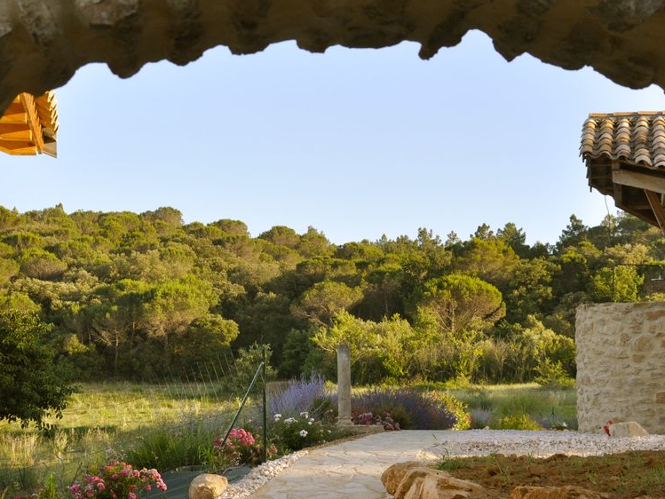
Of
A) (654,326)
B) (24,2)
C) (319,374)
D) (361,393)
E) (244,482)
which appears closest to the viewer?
(24,2)

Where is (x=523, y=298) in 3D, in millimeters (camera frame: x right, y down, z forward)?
(5257, 1363, 23978)

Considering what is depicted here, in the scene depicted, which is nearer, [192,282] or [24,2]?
[24,2]

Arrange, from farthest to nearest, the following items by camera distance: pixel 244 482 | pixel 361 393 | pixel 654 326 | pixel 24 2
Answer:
pixel 361 393 > pixel 654 326 > pixel 244 482 > pixel 24 2

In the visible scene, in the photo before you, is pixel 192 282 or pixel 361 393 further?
pixel 192 282

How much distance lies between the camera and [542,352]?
64.4 ft

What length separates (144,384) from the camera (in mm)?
20912

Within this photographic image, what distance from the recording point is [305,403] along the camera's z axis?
1294cm

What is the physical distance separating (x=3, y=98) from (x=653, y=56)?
1.52 m

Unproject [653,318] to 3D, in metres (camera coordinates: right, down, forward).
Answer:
(3.68, 0.79, 10.00)

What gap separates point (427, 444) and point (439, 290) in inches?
545

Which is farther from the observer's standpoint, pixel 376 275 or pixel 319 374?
pixel 376 275

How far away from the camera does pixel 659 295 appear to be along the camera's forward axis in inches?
852

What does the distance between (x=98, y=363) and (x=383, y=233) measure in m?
13.9

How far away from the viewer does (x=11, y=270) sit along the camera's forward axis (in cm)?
2440

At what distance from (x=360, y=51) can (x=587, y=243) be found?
24503 mm

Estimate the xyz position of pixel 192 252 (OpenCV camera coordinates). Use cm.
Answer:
(-459, 11, 2829)

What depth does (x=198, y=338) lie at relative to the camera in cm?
2292

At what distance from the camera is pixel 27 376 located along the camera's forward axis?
960 cm

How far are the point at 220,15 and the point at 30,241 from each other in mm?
26011

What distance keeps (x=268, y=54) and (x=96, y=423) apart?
13.6 metres

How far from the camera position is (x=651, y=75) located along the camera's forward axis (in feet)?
7.05

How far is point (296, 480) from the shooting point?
25.8 feet
